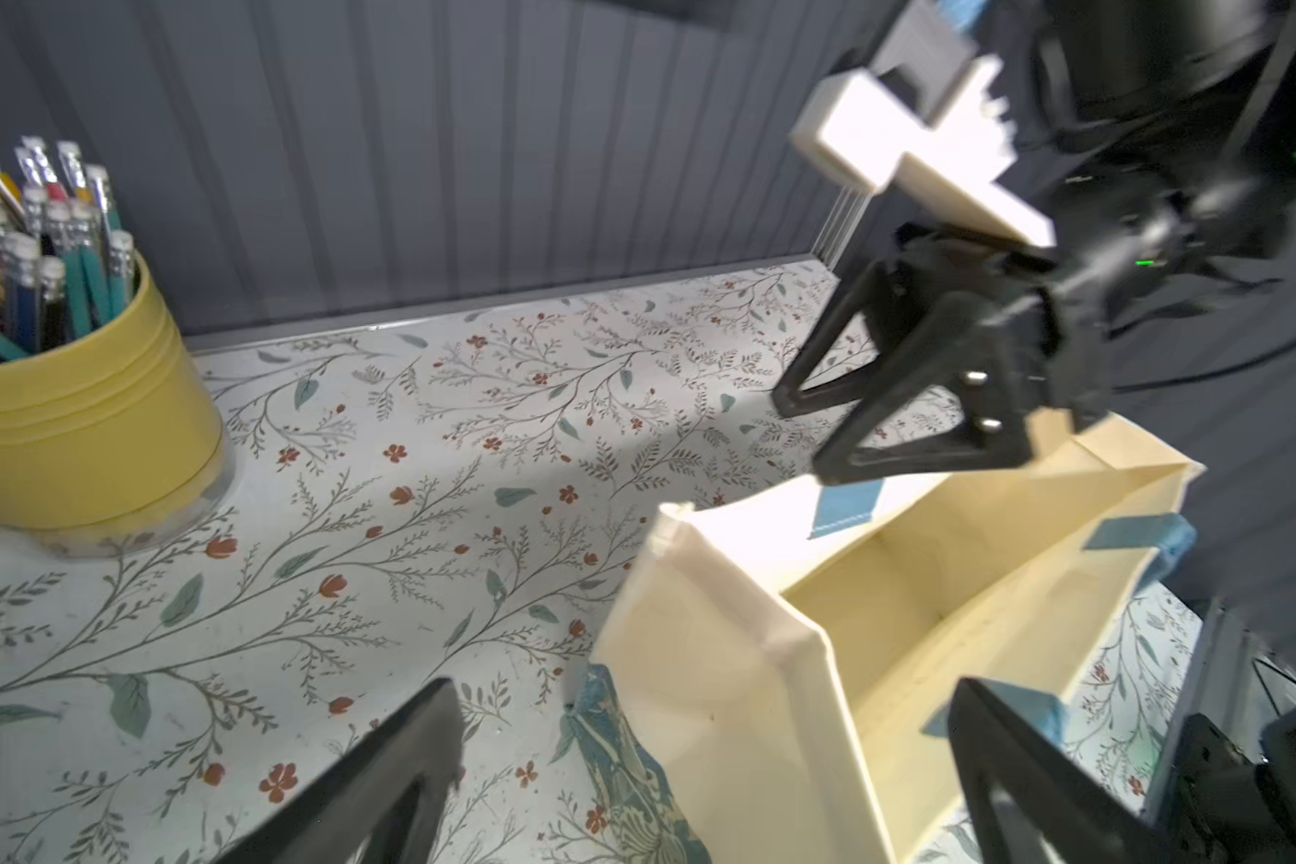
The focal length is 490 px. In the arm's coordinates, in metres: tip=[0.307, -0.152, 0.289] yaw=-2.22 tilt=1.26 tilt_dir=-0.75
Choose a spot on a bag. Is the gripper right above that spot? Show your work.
Bag: at (786, 652)
Where the gripper would land: (557, 855)
Gap right in the picture ≈ 0.043 m
Gap up in the picture ≈ 0.030 m
Picture right, in the arm's axes = (cos(yaw), sin(yaw)) = (cos(-2.22), sin(-2.22)) = (-0.605, -0.797)
Picture up, in the arm's axes = (-sin(yaw), cos(yaw)) = (0.797, -0.605)
Move = gap right × picture right + gap up × picture up = 0.043 × (-0.605, -0.797) + 0.030 × (0.797, -0.605) = (-0.002, -0.052) m
Goal = tip + move = (0.307, -0.152) + (-0.002, -0.052) = (0.305, -0.204) m
Distance to move = √((-0.002)² + (-0.052)²) = 0.052 m
Lined up (within 0.02 m)? 0.052 ≥ 0.02, so no
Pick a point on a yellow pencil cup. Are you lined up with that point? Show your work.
Yellow pencil cup: at (143, 438)
Where the gripper would land: (557, 855)
Gap right in the picture ≈ -0.261 m
Gap up in the picture ≈ 0.149 m
Picture right, in the arm's axes = (cos(yaw), sin(yaw)) = (cos(-2.22), sin(-2.22)) = (-0.605, -0.797)
Picture up, in the arm's axes = (-sin(yaw), cos(yaw)) = (0.797, -0.605)
Move = gap right × picture right + gap up × picture up = -0.261 × (-0.605, -0.797) + 0.149 × (0.797, -0.605) = (0.277, 0.118) m
Goal = tip + move = (0.307, -0.152) + (0.277, 0.118) = (0.584, -0.034) m
Distance to move = √(0.277² + 0.118²) = 0.301 m
Lined up (within 0.02 m)? 0.301 ≥ 0.02, so no
